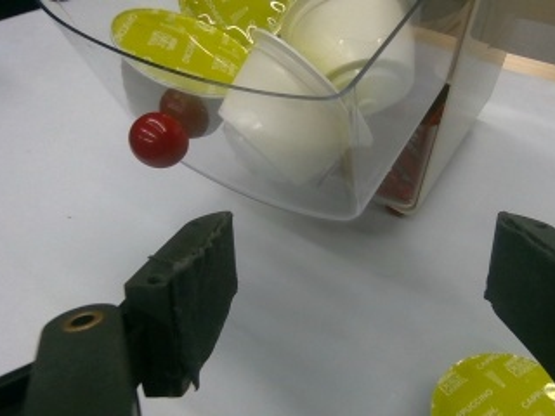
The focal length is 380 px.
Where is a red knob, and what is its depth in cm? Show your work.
Location: (156, 137)
Endpoints: (137, 119), (177, 160)
Apparent size = √((177 − 137)² + (160 − 119)²) = 57 px
Physical size ≈ 1.6 cm
Depth = focal length × physical size / apparent size = 380 × 1.6 / 57 = 10.7 cm
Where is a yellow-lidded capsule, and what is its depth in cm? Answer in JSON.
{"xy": [505, 387], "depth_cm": 14.3}
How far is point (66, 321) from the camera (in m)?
0.061
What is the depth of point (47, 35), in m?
0.422
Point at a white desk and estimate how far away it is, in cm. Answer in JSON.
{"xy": [65, 215], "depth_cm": 24.2}
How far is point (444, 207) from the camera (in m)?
0.255
